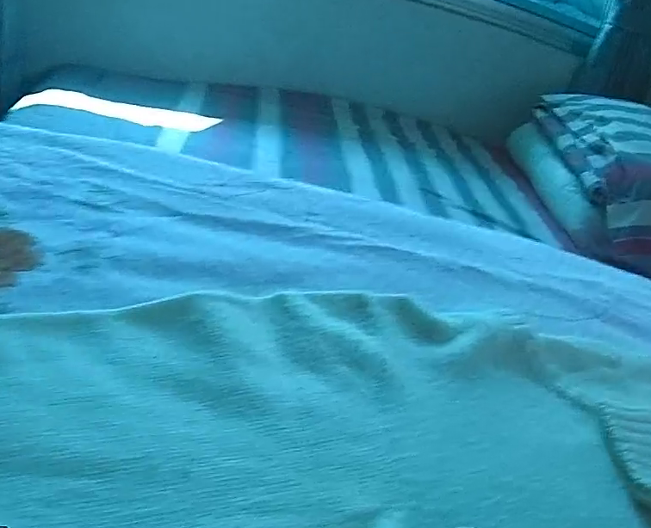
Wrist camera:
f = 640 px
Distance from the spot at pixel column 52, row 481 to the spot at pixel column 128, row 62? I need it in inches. About 70.7 in.
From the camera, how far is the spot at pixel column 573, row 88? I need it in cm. About 190.3 cm.
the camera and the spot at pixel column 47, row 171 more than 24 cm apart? Yes.
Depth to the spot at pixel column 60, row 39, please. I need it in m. About 1.718 m.
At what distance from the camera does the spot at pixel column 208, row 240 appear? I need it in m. About 0.358 m.
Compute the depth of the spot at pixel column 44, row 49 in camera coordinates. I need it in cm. About 172.2 cm.
